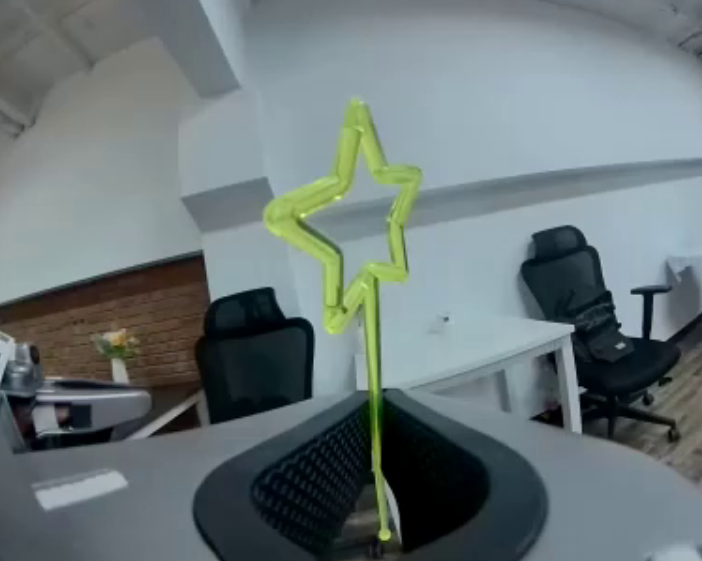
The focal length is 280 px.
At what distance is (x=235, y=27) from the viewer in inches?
46.20

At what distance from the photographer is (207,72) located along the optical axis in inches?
40.83

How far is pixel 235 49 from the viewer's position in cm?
113.6

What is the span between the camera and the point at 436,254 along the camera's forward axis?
4.847 ft

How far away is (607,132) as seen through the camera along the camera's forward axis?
1359 millimetres

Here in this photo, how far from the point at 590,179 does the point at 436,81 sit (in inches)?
50.15

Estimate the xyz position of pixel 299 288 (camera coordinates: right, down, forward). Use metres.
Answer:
(-0.236, 0.035, 1.291)

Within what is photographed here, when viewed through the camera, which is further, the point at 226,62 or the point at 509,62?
the point at 509,62

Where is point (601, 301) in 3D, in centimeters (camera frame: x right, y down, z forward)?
(130.4, 13.7, 117.0)

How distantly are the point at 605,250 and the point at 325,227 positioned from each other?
1.837 meters

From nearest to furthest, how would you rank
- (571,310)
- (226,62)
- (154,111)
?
1. (226,62)
2. (571,310)
3. (154,111)

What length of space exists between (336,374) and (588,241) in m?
1.763

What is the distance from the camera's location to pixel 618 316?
1.440 metres

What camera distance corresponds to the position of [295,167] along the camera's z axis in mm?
1348

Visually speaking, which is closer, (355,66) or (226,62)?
(226,62)

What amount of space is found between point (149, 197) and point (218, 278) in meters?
0.629

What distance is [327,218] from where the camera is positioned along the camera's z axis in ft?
4.889
